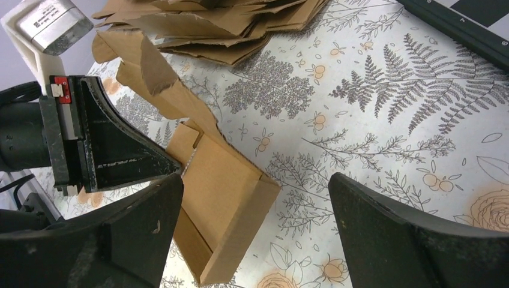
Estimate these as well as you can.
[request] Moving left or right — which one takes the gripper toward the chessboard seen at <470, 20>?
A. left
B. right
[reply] B
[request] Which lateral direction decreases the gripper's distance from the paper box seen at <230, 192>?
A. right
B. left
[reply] B
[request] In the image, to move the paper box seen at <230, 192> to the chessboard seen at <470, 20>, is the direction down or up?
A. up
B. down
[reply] A
